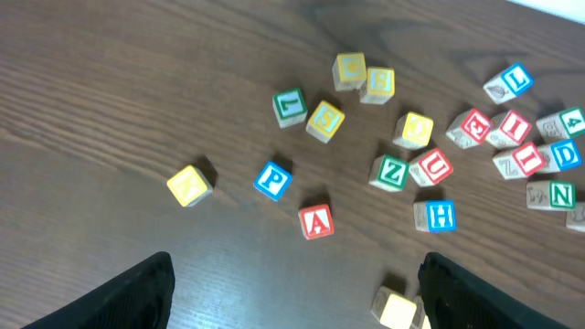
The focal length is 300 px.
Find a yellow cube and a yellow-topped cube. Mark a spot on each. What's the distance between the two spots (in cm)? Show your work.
Yellow cube: pixel (189, 186), depth: about 29.6 cm
Yellow-topped cube: pixel (415, 124), depth: about 32.0 cm
Offset in the image plane: about 24.4 cm
Depth offset = 32.0 - 29.6 = 2.4 cm
Straight-line distance = sqrt(offset in the image plane^2 + depth offset^2) = sqrt(24.4^2 + 2.4^2) = 24.5 cm
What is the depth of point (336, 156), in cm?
34.1
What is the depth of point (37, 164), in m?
0.318
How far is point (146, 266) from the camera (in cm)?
8.4
